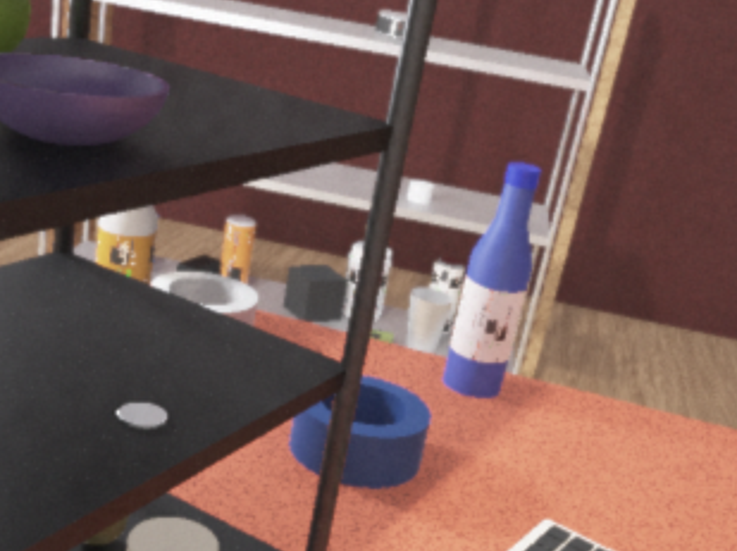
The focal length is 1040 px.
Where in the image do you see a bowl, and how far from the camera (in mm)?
(65, 110), 406 mm

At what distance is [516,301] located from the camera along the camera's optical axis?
1.02 m

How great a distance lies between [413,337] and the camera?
1.79 metres

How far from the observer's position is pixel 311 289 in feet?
5.89

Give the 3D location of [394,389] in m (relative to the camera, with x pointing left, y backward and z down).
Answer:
(-0.023, -0.914, 0.102)

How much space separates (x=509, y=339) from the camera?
1035 mm

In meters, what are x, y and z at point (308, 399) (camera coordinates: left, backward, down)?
(0.035, -0.611, 0.074)

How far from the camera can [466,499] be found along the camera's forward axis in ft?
2.80

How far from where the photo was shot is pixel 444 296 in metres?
1.81

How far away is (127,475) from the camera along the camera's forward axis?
1.585ft

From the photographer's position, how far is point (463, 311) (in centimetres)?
103.4
